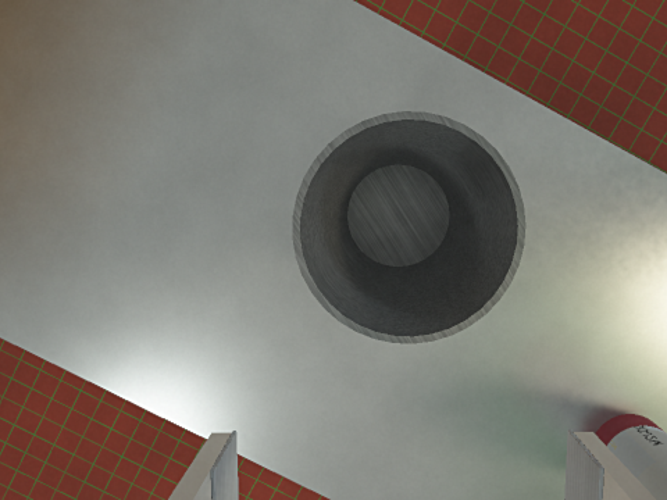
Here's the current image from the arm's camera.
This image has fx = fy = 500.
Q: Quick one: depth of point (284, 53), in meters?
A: 0.276 meters.
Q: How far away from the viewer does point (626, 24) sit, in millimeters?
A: 260 millimeters.
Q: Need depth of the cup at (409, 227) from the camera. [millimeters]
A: 279 millimeters.
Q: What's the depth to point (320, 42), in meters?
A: 0.274 meters.
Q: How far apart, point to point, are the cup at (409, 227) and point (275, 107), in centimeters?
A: 9.9 centimeters.
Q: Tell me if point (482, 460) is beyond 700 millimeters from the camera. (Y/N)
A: N.
